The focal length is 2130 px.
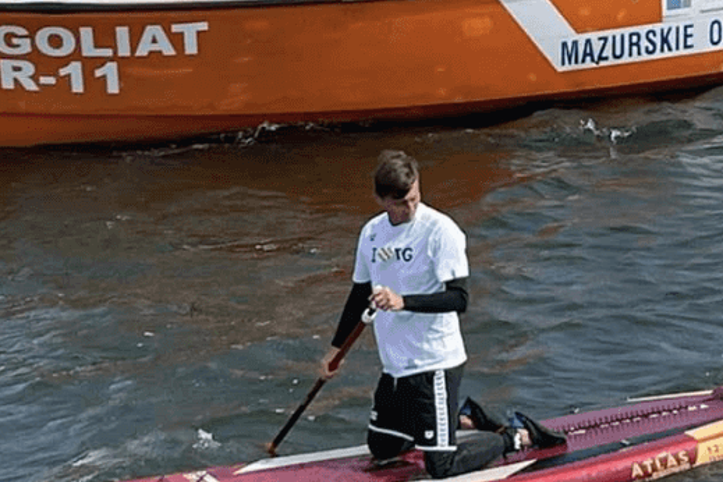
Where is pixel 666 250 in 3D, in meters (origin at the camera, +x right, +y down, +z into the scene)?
(1.98, 0.06, 13.78)

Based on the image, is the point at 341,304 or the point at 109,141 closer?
the point at 341,304

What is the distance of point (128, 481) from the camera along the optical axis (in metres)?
10.8

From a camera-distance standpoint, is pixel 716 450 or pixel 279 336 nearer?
pixel 716 450

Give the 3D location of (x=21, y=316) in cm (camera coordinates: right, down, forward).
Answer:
(-211, 47, 1346)

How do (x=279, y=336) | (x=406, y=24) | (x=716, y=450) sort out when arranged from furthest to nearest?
(x=406, y=24), (x=279, y=336), (x=716, y=450)

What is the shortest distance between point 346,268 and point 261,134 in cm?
248

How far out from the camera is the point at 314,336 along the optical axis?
42.1 feet

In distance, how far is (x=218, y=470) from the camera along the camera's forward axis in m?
10.8

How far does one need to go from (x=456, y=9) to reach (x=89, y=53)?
2.64 m

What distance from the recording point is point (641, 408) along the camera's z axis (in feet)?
36.5

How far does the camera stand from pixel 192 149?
15.9 metres

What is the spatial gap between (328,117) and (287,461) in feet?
17.7

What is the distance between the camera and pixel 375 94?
51.5 ft

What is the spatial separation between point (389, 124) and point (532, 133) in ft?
3.54

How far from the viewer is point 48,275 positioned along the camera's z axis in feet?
46.2

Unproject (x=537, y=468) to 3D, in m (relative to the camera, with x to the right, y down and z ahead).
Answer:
(0.86, 1.12, 10.52)

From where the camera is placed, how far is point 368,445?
10.7 metres

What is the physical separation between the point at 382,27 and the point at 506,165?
1341 mm

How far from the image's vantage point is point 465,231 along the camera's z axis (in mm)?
14412

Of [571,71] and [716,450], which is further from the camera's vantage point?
[571,71]

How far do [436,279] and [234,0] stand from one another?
5.69 m

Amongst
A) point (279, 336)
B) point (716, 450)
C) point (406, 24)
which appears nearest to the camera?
point (716, 450)
